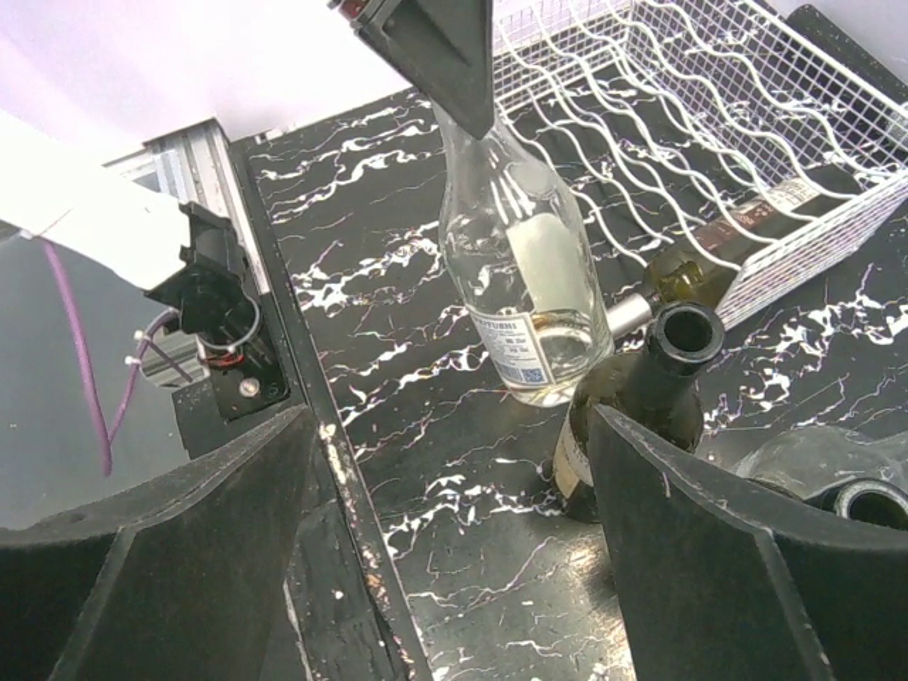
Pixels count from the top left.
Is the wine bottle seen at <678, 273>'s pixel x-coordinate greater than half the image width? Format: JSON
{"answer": "yes"}
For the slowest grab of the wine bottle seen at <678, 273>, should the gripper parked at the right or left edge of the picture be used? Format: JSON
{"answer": "left"}
